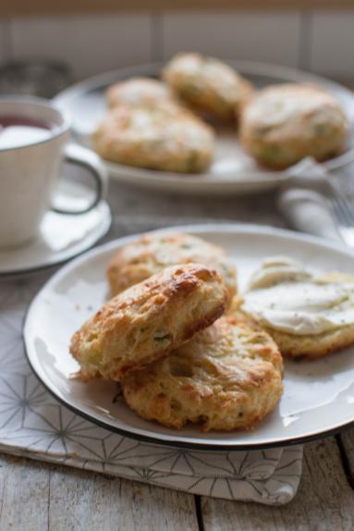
Query: depth of the golden brown scone at [211, 379]
Result: 56.5 cm
Query: i need the depth for the cup handle
Result: 75.1 cm
Query: The spot at [225, 445] vs the spot at [267, 277]: is the first one farther from the camera?
Result: no
Query: Compute the depth of the spot at [164, 423] in camera coordinates.
Result: 55.9 cm
Query: Between the golden brown scone at [211, 379] and the spot at [306, 335], how far is it?
Result: 7.1 cm
